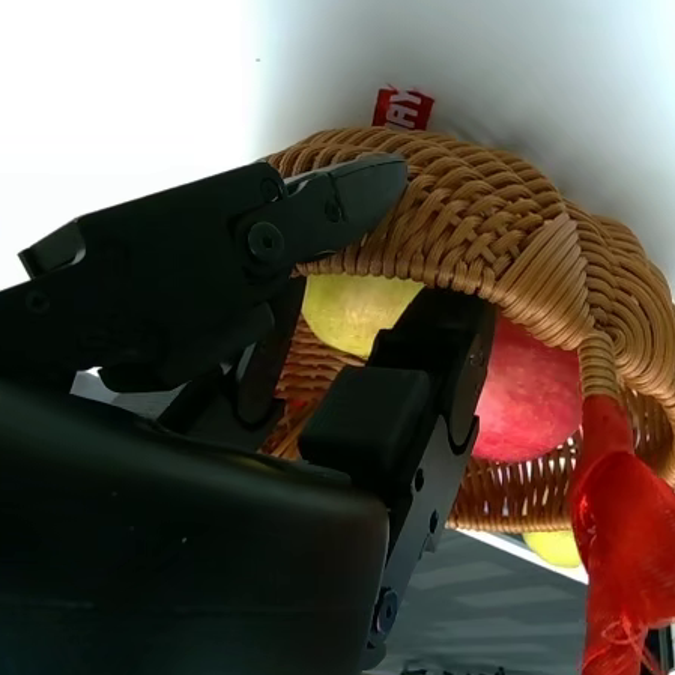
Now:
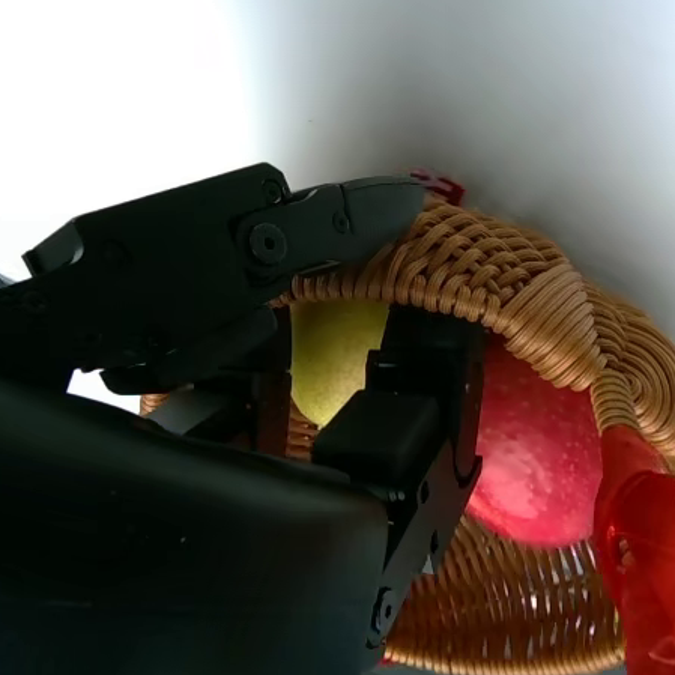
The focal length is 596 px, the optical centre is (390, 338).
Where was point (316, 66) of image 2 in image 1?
[258, 3]
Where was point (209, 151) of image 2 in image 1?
[146, 81]
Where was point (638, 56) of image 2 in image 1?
[558, 17]
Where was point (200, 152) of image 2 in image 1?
[137, 82]
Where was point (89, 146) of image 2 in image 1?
[16, 68]
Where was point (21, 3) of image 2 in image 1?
out of view
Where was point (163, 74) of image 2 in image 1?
out of view
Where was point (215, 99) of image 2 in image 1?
[154, 29]
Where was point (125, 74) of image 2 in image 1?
out of view
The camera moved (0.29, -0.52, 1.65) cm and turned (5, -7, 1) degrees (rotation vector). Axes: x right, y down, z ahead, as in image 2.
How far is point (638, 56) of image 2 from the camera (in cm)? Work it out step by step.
Match in image 1: (558, 17)
Lens distortion: small
Without the rotation = (558, 17) rotated by (-5, 7, -1) degrees = (625, 66)
Disparity in x = 625 - 638 = -13 px
Pixels from centre = 625 - 390 = 235 px
Depth = (focal length * move right - pixels from centre * move ahead) / disparity = (596 * 0.29 - 235 * 1.65) / (-13) = (172.84 - 387.75) / (-13) = -214.91 / (-13) = 16.5 cm
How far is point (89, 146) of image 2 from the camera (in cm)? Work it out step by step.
Match in image 1: (16, 68)
Lens distortion: too large to triangulate
Depth by eye ~ 24.0 cm
